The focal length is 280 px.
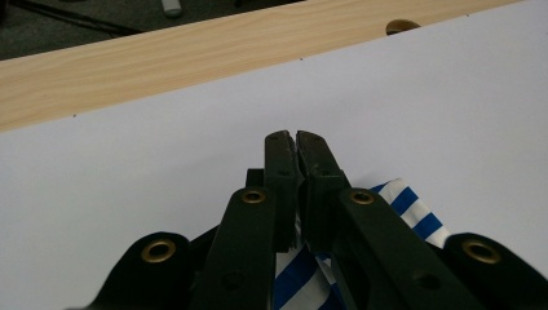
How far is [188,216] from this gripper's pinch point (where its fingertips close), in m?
0.12

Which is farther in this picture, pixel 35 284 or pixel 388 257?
pixel 35 284

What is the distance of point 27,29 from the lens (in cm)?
106.6

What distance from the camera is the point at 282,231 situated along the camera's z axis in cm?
8.1

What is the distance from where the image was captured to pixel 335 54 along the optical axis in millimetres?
269

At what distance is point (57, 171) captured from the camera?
7.93 inches

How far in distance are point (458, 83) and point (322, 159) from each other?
0.24 m

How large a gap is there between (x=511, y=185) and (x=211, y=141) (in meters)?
0.24

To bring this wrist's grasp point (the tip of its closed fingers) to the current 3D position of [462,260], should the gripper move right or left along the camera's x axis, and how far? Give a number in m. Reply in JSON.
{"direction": "right", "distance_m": 0.029}

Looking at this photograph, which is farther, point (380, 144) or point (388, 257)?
point (380, 144)

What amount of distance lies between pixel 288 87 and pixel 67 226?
7.72 inches

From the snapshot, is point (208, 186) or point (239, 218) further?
point (208, 186)

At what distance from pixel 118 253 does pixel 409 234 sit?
183mm

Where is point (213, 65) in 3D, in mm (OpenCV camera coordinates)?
(-60, -90, 281)

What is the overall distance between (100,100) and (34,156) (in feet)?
0.24

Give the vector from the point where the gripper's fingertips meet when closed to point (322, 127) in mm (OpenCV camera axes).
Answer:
(30, -25, 120)

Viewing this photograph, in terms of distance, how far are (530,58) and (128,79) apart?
402 millimetres

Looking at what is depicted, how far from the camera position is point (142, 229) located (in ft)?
0.62

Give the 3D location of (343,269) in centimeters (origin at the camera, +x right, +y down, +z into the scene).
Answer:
(1.8, 3.0, 7.5)

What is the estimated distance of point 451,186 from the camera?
0.22 m

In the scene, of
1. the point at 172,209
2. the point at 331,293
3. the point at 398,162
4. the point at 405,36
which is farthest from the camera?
the point at 405,36

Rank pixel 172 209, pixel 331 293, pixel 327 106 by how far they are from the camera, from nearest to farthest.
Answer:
pixel 331 293 → pixel 172 209 → pixel 327 106

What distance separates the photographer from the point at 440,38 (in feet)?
0.95

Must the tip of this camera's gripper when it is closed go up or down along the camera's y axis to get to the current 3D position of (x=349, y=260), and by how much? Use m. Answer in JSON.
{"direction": "down", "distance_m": 0.026}

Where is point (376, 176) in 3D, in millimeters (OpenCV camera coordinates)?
(79, 16, 214)

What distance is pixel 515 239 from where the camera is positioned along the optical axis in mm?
203

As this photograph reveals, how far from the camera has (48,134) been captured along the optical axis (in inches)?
8.39
